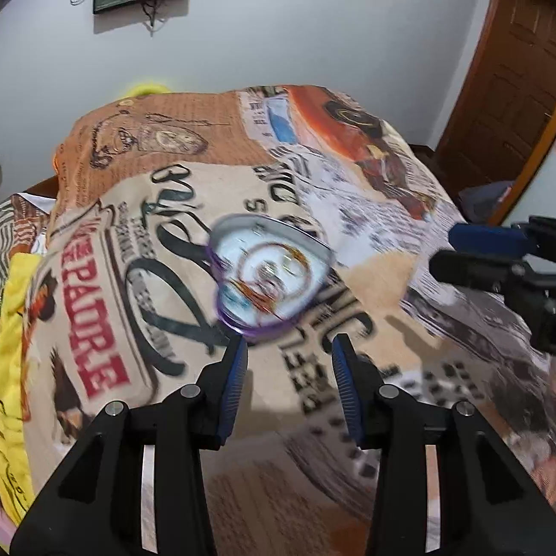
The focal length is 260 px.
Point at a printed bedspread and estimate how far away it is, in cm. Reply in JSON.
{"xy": [117, 315], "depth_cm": 17.2}
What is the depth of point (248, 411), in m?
0.154
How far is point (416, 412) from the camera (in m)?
0.064
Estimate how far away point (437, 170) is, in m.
1.754
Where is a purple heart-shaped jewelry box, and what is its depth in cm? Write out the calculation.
Pixel: (262, 255)
Edge pixels: (207, 244), (308, 304)
Size in the image = √((308 - 207)² + (304 - 244)²) = 117 px
True size ≈ 9.1 cm
Distance from the camera = focal length · true size / size in the image = 260 · 9.1 / 117 = 20.2 cm
